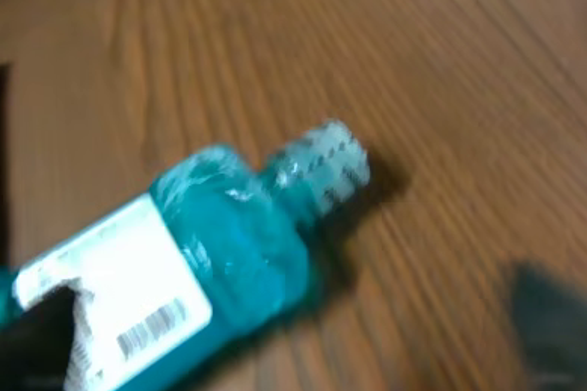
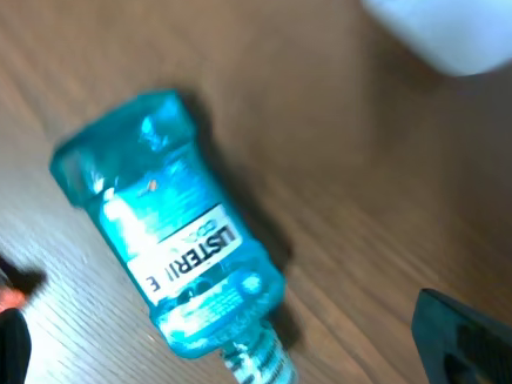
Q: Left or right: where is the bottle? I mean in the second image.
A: left
